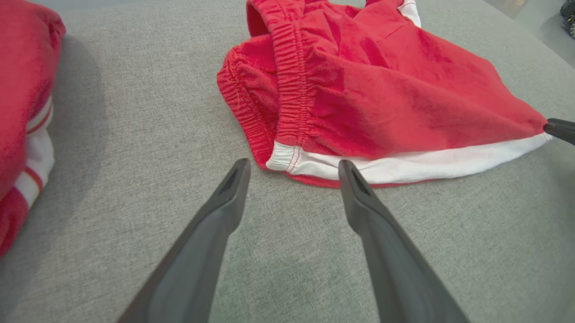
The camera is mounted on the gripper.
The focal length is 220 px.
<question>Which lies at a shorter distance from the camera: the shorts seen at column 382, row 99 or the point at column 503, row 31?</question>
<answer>The shorts seen at column 382, row 99 is closer to the camera.</answer>
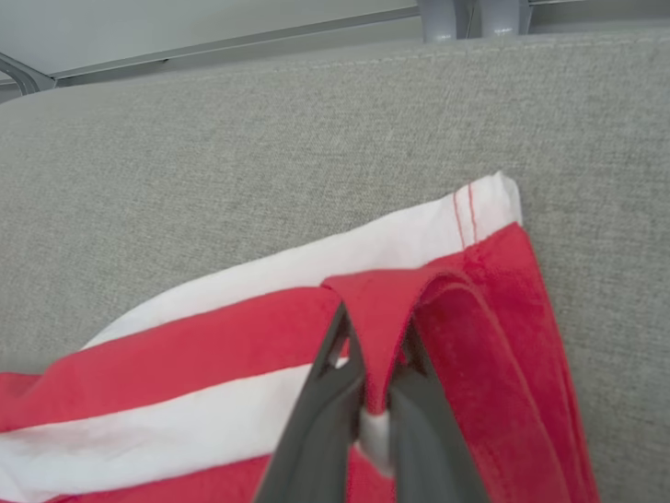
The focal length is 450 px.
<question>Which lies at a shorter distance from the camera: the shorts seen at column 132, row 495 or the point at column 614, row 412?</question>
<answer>The point at column 614, row 412 is closer to the camera.</answer>
